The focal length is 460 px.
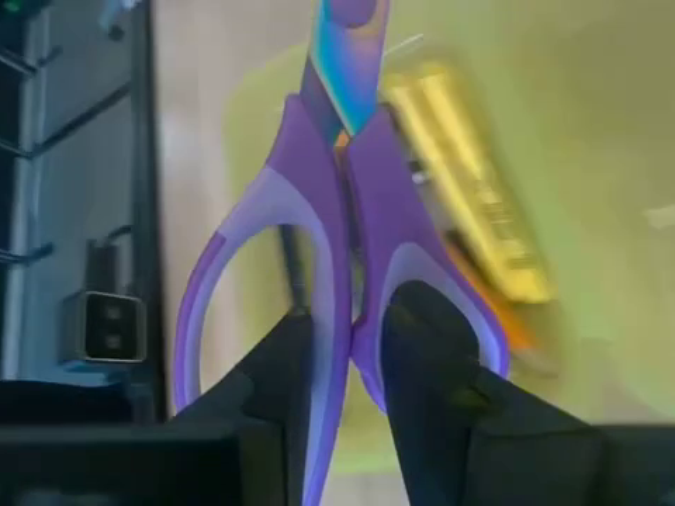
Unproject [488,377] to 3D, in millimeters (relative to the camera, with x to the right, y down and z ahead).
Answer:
(23, 19, 71)

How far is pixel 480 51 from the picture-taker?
0.766 feet

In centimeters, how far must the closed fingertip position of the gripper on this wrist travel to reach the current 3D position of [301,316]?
1.9

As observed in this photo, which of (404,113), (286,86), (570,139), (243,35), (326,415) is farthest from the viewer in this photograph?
(243,35)

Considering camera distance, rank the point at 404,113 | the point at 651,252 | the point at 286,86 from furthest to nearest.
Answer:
1. the point at 286,86
2. the point at 404,113
3. the point at 651,252

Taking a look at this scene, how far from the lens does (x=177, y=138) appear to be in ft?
1.116

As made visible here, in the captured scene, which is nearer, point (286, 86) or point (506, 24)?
point (506, 24)

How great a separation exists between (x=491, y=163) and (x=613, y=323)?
84 millimetres

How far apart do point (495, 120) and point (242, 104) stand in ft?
0.461

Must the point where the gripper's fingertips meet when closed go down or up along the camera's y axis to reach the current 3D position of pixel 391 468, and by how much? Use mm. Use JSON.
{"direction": "down", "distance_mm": 80}

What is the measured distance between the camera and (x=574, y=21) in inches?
8.55

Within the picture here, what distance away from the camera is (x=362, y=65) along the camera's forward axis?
0.313 feet

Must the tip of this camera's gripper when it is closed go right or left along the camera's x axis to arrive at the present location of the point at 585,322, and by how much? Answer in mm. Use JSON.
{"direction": "right", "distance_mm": 95}

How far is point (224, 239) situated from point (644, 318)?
0.165 m

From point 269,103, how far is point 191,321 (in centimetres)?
20.1

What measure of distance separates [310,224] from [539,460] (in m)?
0.060

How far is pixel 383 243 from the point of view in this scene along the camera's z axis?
0.094 metres

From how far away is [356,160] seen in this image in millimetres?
94

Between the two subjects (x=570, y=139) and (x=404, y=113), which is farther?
(x=404, y=113)

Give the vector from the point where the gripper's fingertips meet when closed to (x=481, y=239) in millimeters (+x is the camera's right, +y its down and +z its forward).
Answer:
(59, -24, 96)

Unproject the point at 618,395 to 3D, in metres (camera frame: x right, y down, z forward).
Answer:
(0.105, 0.054, 0.177)

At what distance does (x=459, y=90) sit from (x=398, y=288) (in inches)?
6.61

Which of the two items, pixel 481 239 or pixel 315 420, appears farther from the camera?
pixel 481 239

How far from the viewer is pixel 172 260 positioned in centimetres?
31.1

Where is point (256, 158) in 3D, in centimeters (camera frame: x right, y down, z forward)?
(-5.0, -5.8, 27.6)

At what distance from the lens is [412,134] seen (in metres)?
0.231

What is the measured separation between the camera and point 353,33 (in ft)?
0.312
